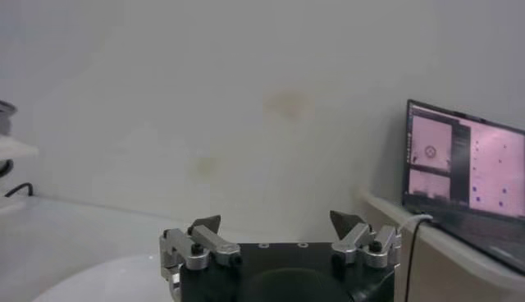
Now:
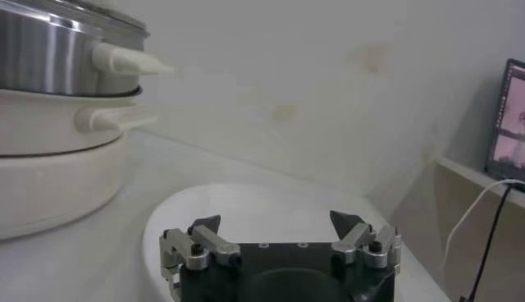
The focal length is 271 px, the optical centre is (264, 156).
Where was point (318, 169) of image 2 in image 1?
[250, 219]
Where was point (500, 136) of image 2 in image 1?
[412, 170]
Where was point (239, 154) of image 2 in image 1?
[164, 213]
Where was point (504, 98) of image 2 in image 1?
[409, 134]
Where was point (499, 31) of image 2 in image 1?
[395, 77]
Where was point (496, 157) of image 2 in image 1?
[411, 191]
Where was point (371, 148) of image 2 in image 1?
[299, 192]
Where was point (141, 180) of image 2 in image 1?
[27, 266]
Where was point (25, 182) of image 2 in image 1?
out of view
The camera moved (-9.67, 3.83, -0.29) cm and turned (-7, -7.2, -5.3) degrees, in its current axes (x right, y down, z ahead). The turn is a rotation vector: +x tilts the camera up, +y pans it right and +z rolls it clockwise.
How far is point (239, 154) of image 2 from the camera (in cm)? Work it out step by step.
Match in image 1: (164, 213)
Lens distortion: small
With the camera's turn undone = (164, 213) rotated by (7, 7.2, 5.3) degrees = (199, 170)
Shift in x = 199 − 239 = -40 px
Pixels from centre = 199 − 264 = -65 px
Depth = (focal length × move right − pixels from centre × move ahead) ÷ shift = (271 × (-9.67) − (-65) × (-0.29)) ÷ (-40) = (-2620.57 − 18.85) ÷ (-40) = -2639.42 ÷ (-40) = 66.0 cm
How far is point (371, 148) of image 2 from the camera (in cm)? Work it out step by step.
Match in image 1: (299, 192)
Lens distortion: small
With the camera's turn undone = (299, 192) rotated by (7, 7.2, 5.3) degrees = (332, 164)
Shift in x = 332 − 371 = -39 px
Pixels from centre = 332 − 264 = 68 px
Depth = (focal length × move right − pixels from centre × move ahead) ÷ shift = (271 × (-9.67) − 68 × (-0.29)) ÷ (-39) = (-2620.57 − (-19.72)) ÷ (-39) = -2600.85 ÷ (-39) = 66.7 cm
